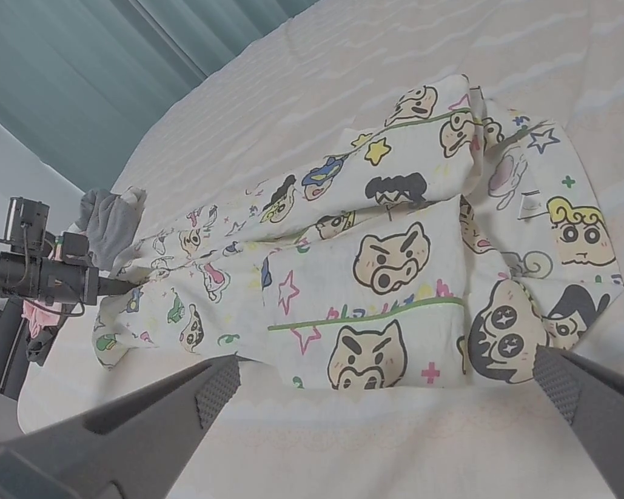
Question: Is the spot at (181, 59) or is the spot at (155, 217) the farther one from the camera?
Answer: the spot at (181, 59)

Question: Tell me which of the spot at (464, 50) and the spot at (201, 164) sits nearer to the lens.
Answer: the spot at (464, 50)

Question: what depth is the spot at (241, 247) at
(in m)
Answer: ~0.307 m

